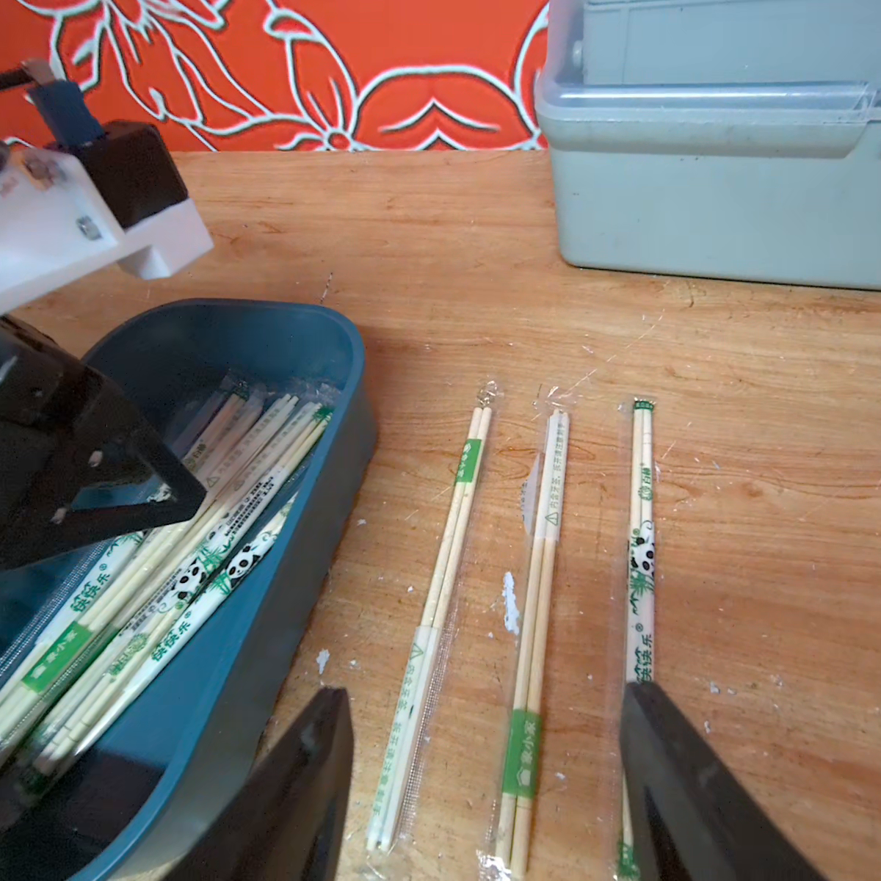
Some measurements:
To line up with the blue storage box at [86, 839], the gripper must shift left.
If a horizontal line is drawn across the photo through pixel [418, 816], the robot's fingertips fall above it.
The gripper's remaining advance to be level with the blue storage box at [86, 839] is 44 millimetres.
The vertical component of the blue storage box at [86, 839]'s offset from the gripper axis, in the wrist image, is 137 millimetres down.
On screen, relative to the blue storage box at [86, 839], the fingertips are higher.
